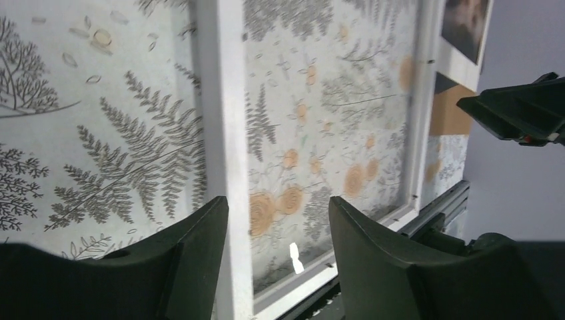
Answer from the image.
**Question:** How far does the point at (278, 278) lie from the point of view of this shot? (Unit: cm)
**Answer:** It's 27.4 centimeters away.

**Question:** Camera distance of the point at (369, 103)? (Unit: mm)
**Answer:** It's roughly 333 millimeters from the lens.

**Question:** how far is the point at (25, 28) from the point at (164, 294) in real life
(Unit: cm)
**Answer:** Looks like 13.6 centimeters.

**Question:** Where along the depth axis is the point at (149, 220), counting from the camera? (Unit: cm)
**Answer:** It's 17.8 centimeters away.

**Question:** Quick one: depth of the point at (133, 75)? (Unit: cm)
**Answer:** Close to 15.7 centimeters.

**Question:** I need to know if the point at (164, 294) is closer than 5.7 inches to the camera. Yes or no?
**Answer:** yes

